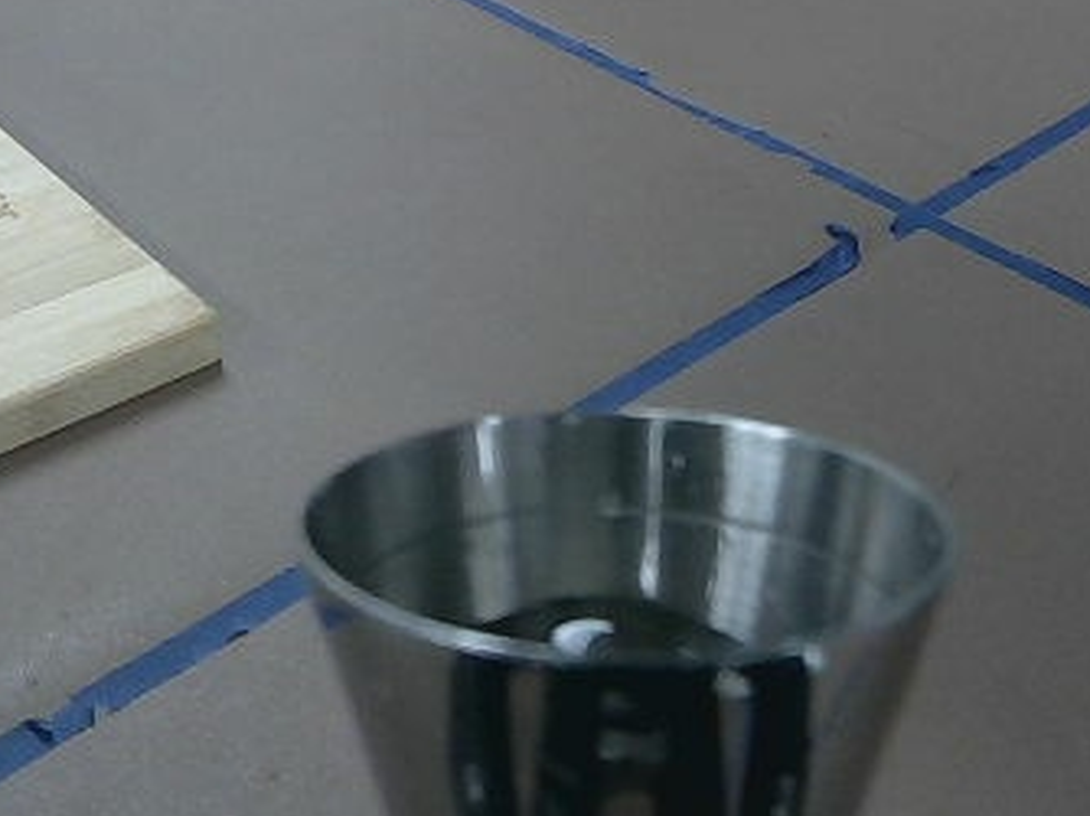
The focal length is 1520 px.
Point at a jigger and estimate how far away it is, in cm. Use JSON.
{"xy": [595, 556], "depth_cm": 13.4}
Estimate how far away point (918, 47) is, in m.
0.664
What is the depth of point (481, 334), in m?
0.469
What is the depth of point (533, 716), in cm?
9.2
